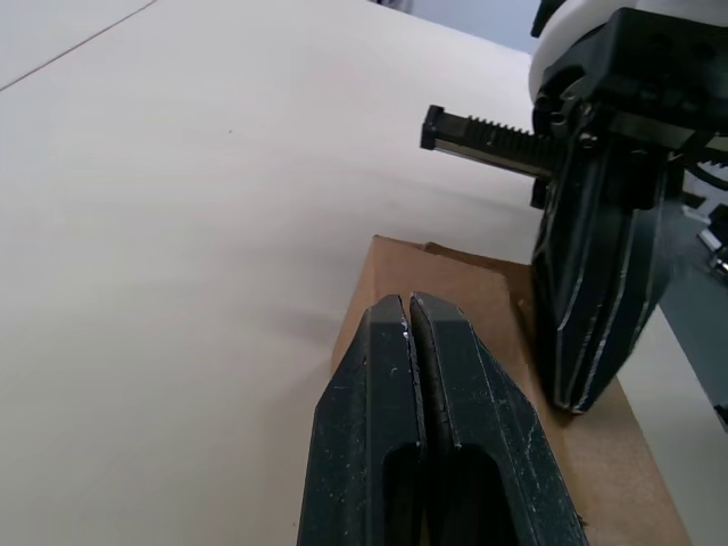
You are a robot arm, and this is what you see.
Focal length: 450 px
Measure pixel (619, 133) to pixel (687, 363), straight line.
1: 16.1 centimeters
2: 7.7 centimeters
-> 1
What's the camera depth reading for pixel (510, 336)?
1: 5.4 centimeters
2: 10.6 centimeters
-> 2
Which object lies further away from the lens, pixel (687, 363) or pixel (524, 403)?
1: pixel (687, 363)
2: pixel (524, 403)
-> 1
How much distance separates the camera from pixel (619, 133)?
1: 11.7 centimeters
2: 1.2 centimeters
3: 2.5 centimeters
4: 5.4 centimeters
-> 1
Find the distance between pixel (659, 281) and the camera.
1: 10.3 centimeters
2: 2.5 centimeters
3: 5.1 centimeters
-> 1
